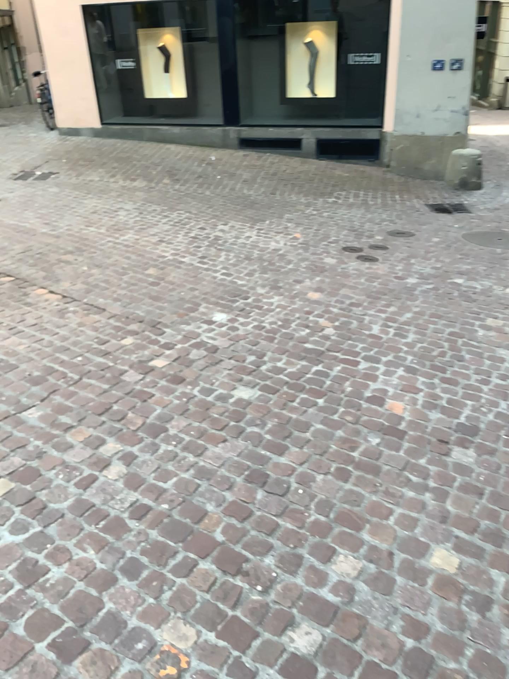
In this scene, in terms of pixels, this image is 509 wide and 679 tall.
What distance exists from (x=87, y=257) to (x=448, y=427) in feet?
10.9

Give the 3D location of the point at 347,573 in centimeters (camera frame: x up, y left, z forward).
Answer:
(-79, -31, 185)

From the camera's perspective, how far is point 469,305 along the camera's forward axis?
403 centimetres

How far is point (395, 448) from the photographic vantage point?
2.49 m

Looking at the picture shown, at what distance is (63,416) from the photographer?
8.61 feet

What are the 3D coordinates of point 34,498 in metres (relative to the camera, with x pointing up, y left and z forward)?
(-0.62, 0.81, 2.11)

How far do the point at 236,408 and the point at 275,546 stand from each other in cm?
90

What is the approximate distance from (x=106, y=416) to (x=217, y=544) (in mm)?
956

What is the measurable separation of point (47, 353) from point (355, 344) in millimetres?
1799

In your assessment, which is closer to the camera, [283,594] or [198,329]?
[283,594]

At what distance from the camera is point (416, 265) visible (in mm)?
4836

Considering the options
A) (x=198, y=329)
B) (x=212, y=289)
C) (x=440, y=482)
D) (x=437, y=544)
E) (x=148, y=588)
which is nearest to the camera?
(x=148, y=588)

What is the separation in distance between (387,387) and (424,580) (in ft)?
4.17

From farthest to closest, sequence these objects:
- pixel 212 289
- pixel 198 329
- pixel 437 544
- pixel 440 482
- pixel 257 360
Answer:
1. pixel 212 289
2. pixel 198 329
3. pixel 257 360
4. pixel 440 482
5. pixel 437 544

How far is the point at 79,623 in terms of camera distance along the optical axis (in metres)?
1.65

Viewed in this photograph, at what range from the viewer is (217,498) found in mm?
2154

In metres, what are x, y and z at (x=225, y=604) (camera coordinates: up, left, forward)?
(-0.83, 0.08, 1.72)

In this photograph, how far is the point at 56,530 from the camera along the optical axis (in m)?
1.97

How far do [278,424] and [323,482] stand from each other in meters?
0.44

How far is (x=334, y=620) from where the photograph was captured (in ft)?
5.55

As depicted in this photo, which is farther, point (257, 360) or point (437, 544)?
point (257, 360)

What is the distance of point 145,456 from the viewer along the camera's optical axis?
238 centimetres
